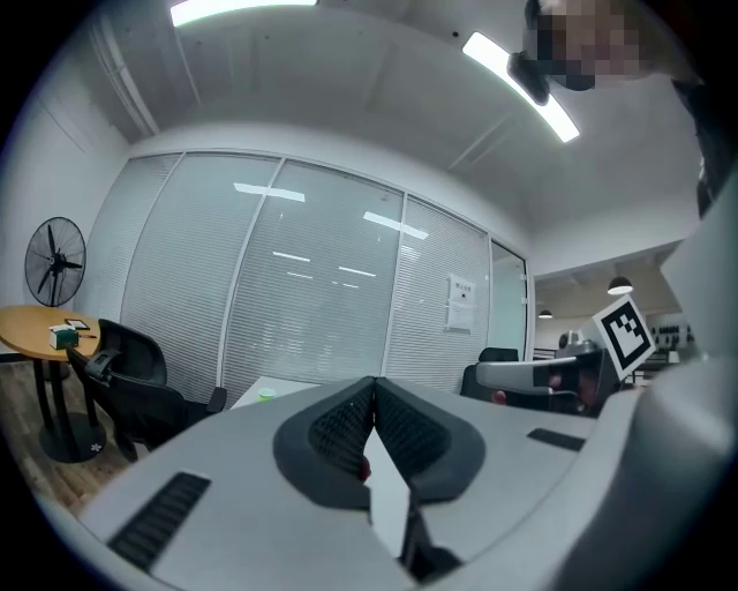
Query: What distance is point (309, 156) from the camera at? Use centimetres. Digits only.
Result: 112.8
Query: how far point (492, 248) from point (390, 329)
Use centimetres. Digits only.
Result: 151.4
Query: Quick one: depth of point (293, 159)? Use centimetres. Digits only.
Result: 109.0
Query: Next, the distance between point (293, 159) and point (309, 156). Use centimetres. Digits only.
Result: 13.2
Query: I'd like the distance from the camera to point (474, 146). Use centimetres. Digits only.
Result: 123.2
